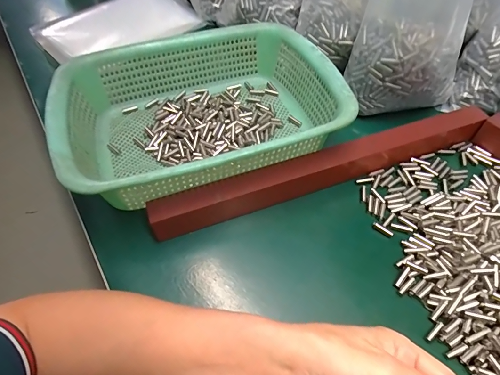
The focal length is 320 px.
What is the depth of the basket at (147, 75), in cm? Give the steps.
Edges: (47, 148), (341, 75)
Real size ≈ 34.1 cm
Size in pixels = √((341 - 47)² + (148 - 75)²) = 303 px
Distance from the camera = focal length · real size / size in pixels = 320 · 34.1 / 303 = 36.0 cm
